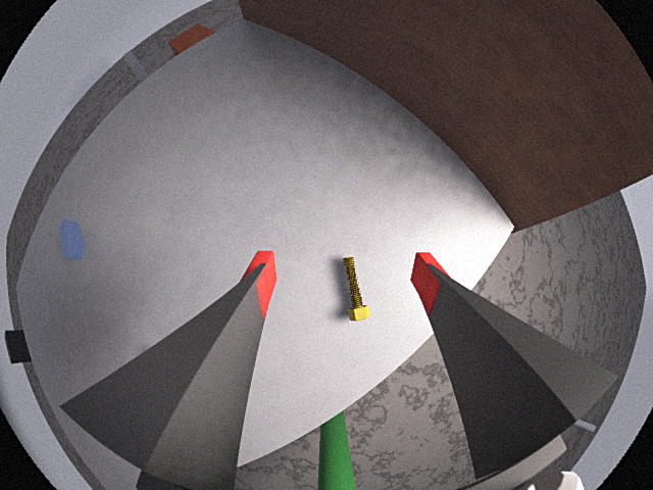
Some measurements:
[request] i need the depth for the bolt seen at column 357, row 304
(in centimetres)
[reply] 21.5 centimetres.
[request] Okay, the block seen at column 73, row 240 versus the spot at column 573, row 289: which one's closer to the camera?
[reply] The block seen at column 73, row 240.
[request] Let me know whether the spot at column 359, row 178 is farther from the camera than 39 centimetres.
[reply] No.
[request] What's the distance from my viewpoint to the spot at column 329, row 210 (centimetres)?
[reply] 24.7 centimetres.
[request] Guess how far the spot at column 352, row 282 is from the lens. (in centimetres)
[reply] 21.9 centimetres.
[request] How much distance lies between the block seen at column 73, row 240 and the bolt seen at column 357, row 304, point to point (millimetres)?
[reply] 471 millimetres.
